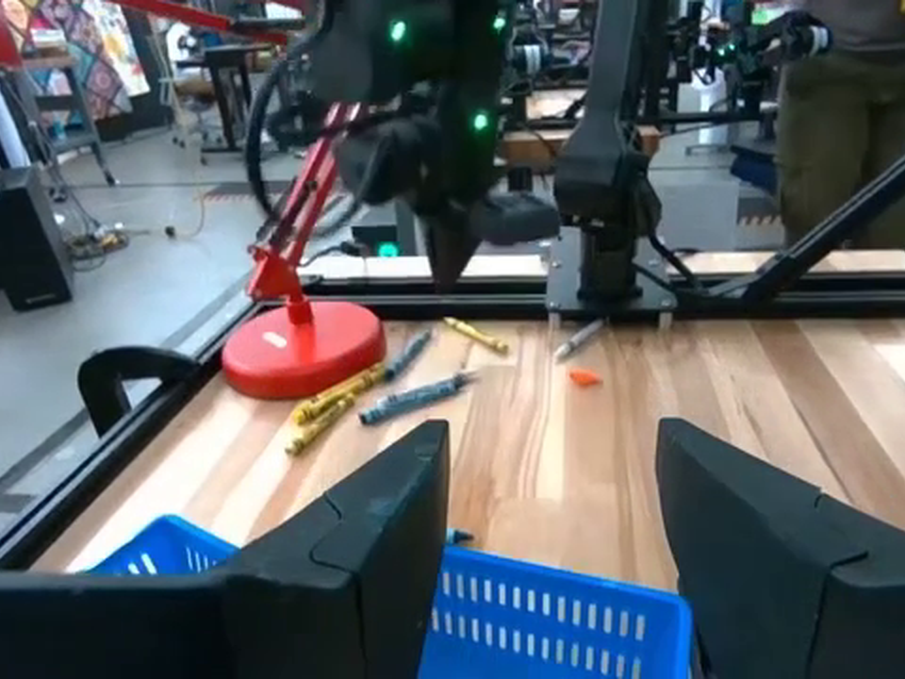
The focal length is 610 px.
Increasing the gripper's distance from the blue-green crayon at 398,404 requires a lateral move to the right.
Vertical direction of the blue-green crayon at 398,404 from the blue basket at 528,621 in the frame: up
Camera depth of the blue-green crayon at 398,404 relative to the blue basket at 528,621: farther.
